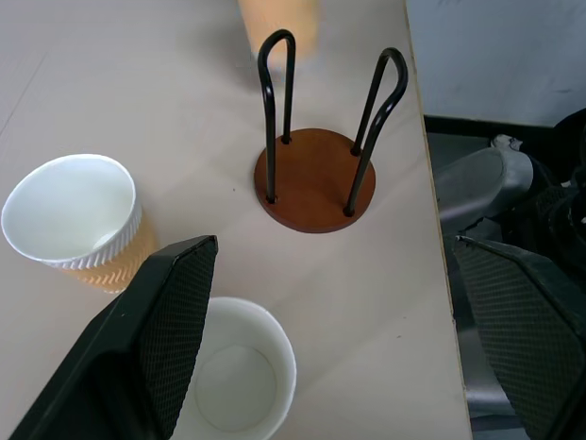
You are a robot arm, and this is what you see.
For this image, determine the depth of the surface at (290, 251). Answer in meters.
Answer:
Around 0.293m.
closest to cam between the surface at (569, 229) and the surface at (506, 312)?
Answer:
It looks like the surface at (506, 312) is nearer.
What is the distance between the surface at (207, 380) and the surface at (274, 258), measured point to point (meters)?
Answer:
~0.098m
